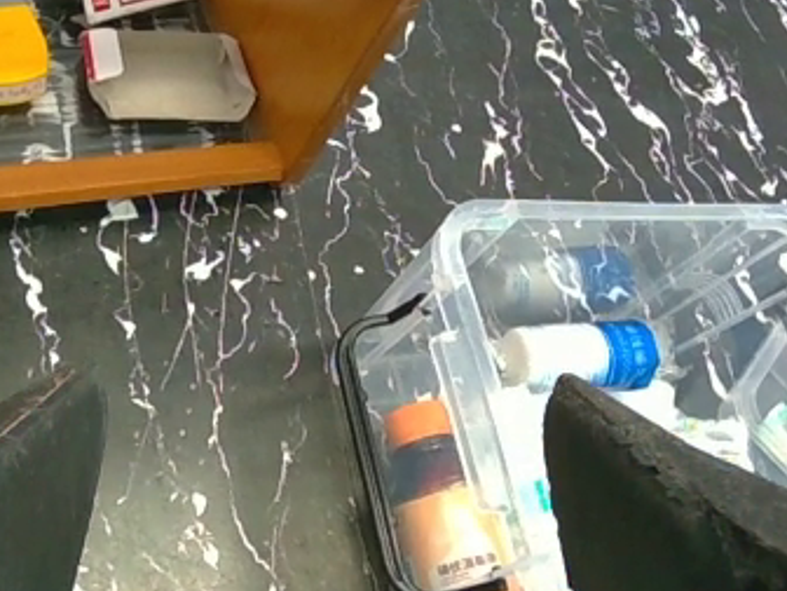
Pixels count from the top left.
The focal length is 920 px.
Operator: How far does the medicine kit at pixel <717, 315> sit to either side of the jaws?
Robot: right 19.7 cm
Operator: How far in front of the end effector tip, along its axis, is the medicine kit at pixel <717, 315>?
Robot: approximately 20.5 cm
